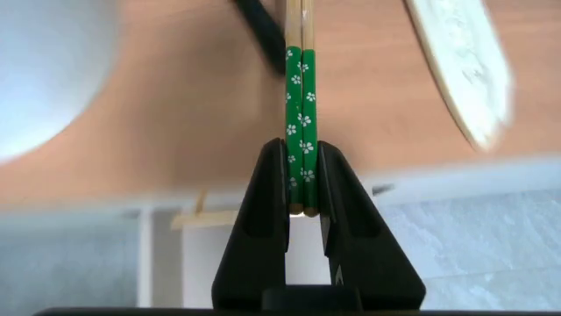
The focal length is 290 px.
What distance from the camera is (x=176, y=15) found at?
0.203 meters

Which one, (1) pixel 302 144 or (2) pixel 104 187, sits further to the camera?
(2) pixel 104 187

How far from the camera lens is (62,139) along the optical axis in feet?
0.587

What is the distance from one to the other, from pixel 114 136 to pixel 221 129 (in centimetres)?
6.7

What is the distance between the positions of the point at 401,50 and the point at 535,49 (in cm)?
9.3

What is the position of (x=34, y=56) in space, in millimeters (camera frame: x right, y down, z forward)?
(-134, -55, 156)

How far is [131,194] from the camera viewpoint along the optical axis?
0.580 ft

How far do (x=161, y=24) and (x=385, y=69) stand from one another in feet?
0.517

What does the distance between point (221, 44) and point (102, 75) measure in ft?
0.268

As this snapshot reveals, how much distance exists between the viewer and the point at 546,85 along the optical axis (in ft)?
0.620

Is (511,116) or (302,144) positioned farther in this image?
(511,116)

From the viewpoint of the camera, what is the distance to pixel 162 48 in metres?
0.195

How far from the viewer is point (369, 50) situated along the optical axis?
0.192 metres

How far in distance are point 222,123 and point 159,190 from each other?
5.7 cm

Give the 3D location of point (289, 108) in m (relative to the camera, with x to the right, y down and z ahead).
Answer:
(0.005, -0.023, 0.134)

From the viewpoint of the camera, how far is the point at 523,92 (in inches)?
7.38

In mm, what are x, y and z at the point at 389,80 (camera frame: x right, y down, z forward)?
(72, -50, 186)

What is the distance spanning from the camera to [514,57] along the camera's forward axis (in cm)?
19.3

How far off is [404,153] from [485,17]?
0.381ft

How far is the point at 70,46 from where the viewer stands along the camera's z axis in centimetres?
17.0

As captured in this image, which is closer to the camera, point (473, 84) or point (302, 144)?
point (302, 144)
